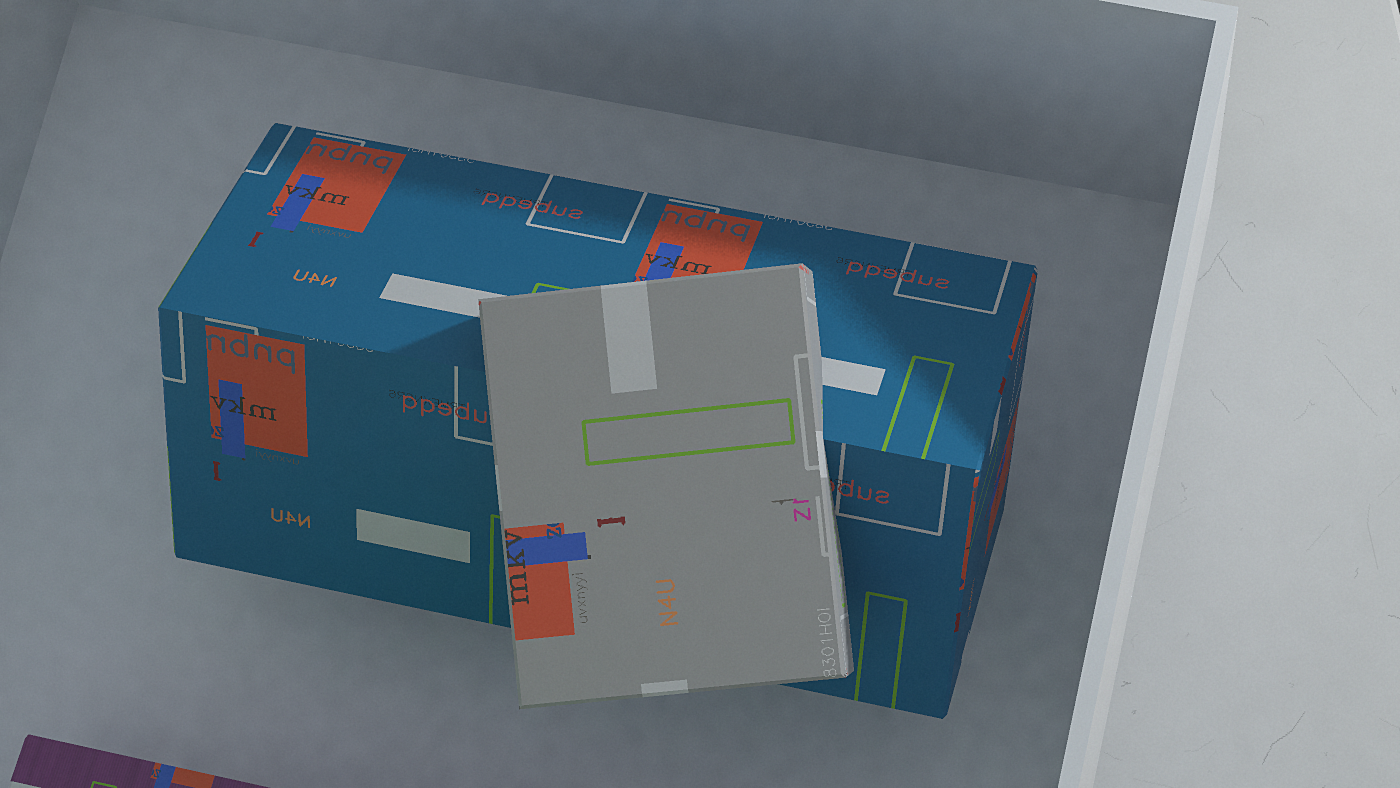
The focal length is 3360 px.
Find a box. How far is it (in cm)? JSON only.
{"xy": [665, 487], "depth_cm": 70.7}
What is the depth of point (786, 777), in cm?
79.6
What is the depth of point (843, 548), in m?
0.73
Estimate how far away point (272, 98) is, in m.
0.86
